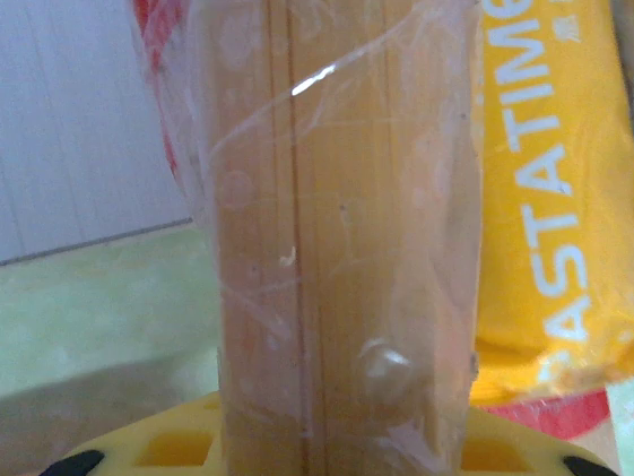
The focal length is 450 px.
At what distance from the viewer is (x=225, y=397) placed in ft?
0.198

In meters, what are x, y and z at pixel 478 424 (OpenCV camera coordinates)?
(0.027, 0.031, 0.072)

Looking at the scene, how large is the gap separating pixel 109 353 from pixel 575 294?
185 millimetres

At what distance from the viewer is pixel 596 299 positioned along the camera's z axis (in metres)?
0.132

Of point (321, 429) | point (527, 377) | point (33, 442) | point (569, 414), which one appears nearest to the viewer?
point (321, 429)

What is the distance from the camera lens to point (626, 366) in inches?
5.79

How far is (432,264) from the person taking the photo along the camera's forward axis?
61 mm

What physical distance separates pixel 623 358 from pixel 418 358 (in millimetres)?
126

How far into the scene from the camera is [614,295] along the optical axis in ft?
0.444

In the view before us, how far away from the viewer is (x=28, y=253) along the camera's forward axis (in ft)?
0.440

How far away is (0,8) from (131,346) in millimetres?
134

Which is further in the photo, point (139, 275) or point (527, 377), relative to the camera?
point (139, 275)

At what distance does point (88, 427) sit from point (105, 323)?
4.5 cm

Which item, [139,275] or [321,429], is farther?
[139,275]

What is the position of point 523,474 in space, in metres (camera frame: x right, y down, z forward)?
(0.028, 0.033, 0.060)

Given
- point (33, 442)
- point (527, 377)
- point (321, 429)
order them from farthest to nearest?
point (33, 442)
point (527, 377)
point (321, 429)

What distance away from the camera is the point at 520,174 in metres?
0.133

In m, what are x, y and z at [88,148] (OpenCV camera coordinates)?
(-0.071, -0.028, 0.139)

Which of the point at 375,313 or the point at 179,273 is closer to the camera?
the point at 375,313

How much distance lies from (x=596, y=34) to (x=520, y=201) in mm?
63

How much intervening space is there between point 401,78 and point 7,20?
0.137m

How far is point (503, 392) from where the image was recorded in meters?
0.143

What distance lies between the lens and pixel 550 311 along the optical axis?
0.131m
